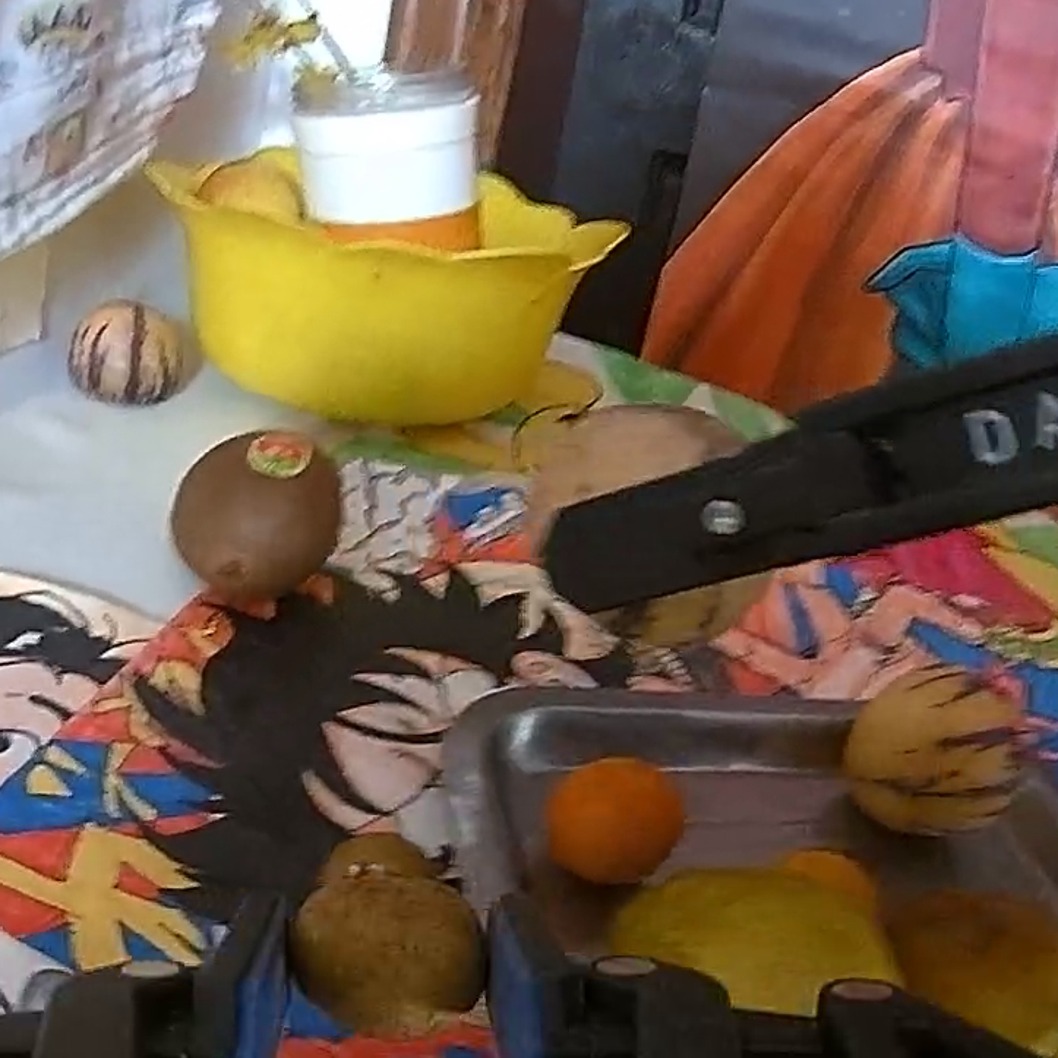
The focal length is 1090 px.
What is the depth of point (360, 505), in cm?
41.2
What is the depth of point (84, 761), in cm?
27.2
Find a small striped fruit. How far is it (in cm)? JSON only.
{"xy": [934, 744], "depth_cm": 27.2}
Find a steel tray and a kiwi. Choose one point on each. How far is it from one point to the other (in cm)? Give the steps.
Steel tray: pixel (755, 770), depth ≈ 31.5 cm
Kiwi: pixel (259, 507), depth ≈ 33.0 cm
Difference across the image ≈ 17.1 cm
Depth difference = 33.0 - 31.5 = 1.5 cm
Straight-line distance = √(difference across the image² + depth difference²) = √(17.1² + 1.5²) = 17.2 cm
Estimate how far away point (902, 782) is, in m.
0.278
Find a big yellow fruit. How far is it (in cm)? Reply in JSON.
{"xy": [771, 935], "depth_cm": 19.1}
